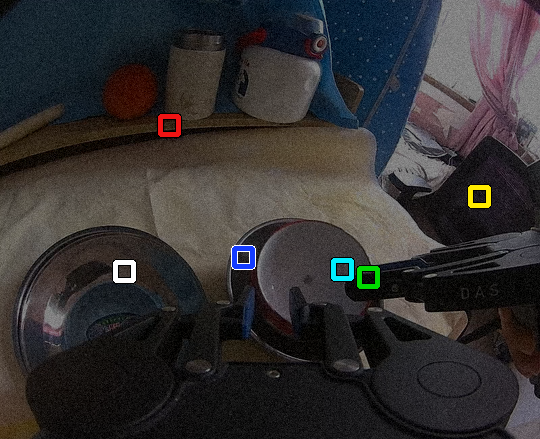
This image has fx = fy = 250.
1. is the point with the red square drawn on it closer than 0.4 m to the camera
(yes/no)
yes
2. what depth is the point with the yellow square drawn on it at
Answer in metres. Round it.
The depth is 0.66 m.
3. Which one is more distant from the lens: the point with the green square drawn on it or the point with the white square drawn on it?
The point with the white square drawn on it is deeper.
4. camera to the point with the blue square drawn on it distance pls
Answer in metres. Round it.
0.18 m, roughly.
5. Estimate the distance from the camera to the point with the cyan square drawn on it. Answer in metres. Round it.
Close to 0.19 m.
